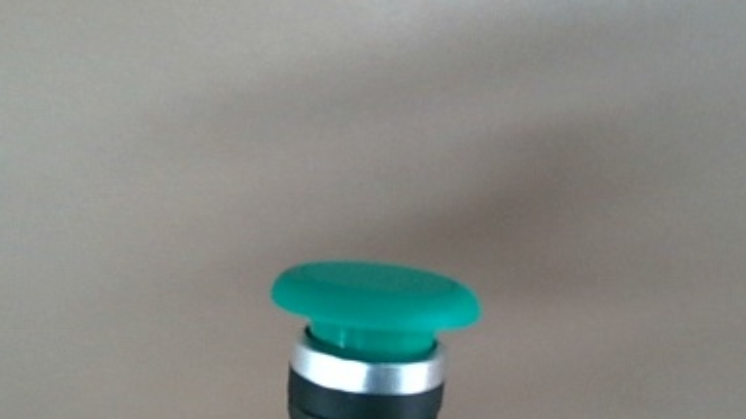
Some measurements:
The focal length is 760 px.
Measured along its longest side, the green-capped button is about 4 cm.
